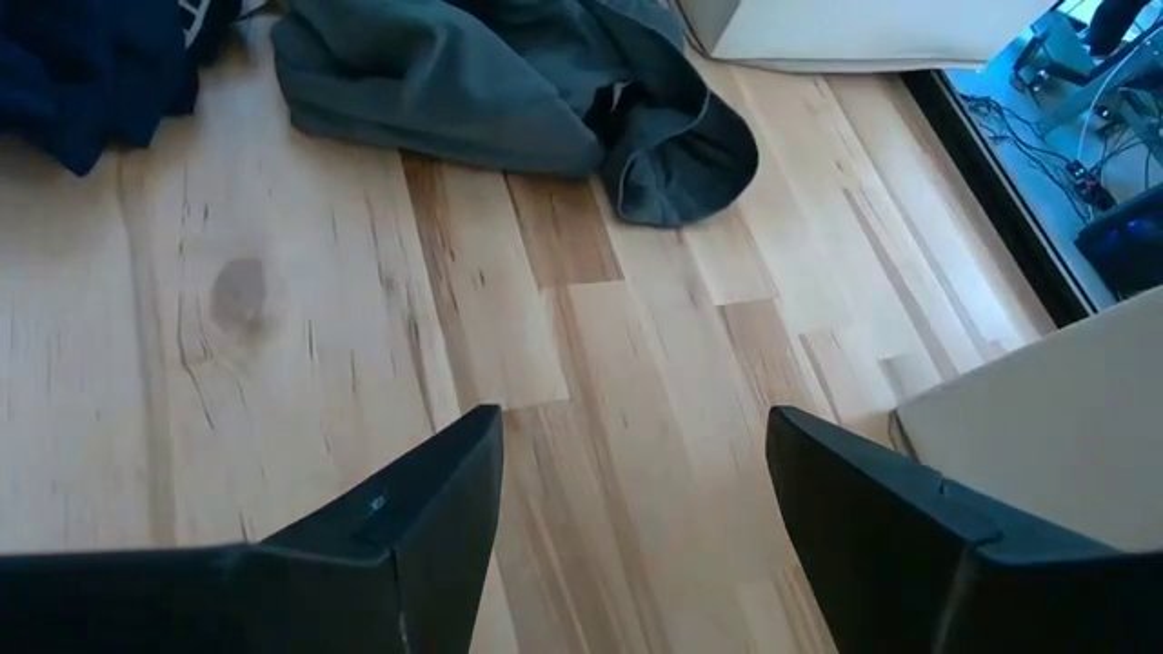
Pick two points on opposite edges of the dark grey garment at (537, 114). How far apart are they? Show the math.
Actual span ~ 20.4 cm
Edges: (289, 114), (736, 114)
Span in the image = 736 - 289 = 447 px
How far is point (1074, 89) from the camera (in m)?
2.355
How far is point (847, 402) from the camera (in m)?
0.294
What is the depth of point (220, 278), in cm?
20.5
